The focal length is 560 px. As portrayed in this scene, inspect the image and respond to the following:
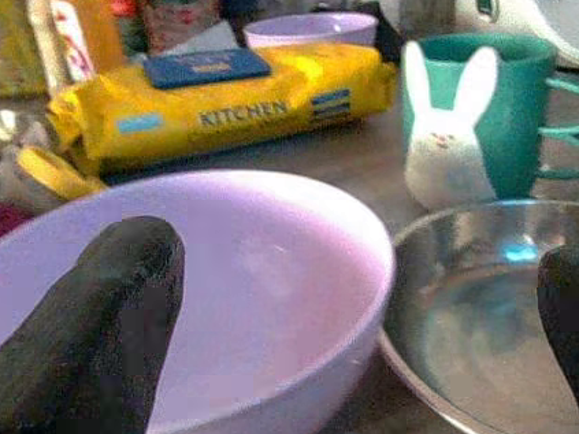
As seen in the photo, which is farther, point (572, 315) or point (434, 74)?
point (434, 74)

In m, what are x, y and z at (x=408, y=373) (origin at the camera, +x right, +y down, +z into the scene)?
(0.036, 0.047, 0.166)

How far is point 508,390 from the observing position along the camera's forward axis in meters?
0.189

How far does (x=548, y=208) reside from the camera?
0.254 metres

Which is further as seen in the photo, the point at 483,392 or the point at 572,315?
the point at 483,392

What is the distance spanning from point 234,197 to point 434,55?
140 millimetres

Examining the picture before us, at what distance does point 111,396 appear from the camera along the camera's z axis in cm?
7.0

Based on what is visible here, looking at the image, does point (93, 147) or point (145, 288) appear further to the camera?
point (93, 147)

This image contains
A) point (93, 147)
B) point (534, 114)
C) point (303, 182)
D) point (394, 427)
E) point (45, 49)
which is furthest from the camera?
point (45, 49)

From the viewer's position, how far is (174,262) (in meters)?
0.096

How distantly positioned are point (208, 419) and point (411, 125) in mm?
216

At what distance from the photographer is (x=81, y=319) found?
0.224ft

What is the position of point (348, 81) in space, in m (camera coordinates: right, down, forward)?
(0.044, -0.100, 0.410)

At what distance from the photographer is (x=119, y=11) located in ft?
1.745

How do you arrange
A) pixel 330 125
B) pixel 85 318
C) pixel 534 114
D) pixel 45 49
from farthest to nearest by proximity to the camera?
1. pixel 45 49
2. pixel 330 125
3. pixel 534 114
4. pixel 85 318

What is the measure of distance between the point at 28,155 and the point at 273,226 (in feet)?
0.485

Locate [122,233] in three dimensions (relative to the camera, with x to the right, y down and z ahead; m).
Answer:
(-0.026, 0.003, 0.090)

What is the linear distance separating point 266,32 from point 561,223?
0.427 meters

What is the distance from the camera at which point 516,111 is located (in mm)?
259

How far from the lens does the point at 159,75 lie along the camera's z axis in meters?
0.402

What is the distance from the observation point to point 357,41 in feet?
1.746

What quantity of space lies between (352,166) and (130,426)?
303 mm

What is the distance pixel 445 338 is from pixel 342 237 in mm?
57
